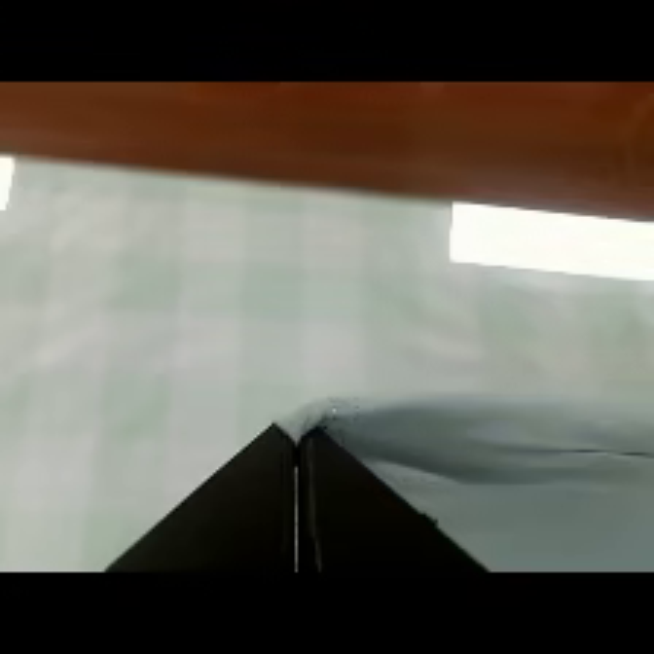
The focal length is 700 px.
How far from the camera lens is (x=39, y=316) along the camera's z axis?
1.350 ft

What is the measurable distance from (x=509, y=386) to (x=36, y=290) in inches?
11.55

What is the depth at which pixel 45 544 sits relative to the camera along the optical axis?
1.188 feet

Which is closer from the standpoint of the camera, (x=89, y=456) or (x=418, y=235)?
(x=89, y=456)

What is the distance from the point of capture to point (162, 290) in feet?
1.41

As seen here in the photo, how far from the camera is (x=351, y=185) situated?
484 mm

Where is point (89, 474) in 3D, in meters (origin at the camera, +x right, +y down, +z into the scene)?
(-0.117, 0.074, 0.381)

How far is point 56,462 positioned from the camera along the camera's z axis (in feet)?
1.25

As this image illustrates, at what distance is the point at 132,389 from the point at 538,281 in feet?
0.90

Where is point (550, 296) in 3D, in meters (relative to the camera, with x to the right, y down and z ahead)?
(0.164, -0.028, 0.468)

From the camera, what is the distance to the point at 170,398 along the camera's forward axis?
405mm

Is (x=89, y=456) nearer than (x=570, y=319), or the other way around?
(x=89, y=456)

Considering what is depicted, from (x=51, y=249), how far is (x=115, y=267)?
0.04 meters

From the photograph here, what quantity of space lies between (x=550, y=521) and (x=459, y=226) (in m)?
0.20

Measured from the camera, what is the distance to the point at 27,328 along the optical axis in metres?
0.41

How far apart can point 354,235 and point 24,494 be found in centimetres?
25.3

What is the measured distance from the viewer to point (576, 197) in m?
0.50

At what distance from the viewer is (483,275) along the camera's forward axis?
1.523ft

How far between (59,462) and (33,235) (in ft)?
0.48

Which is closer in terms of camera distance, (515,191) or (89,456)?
(89,456)

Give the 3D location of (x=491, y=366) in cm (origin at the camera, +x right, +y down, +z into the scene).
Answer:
(11.8, 1.8, 44.2)
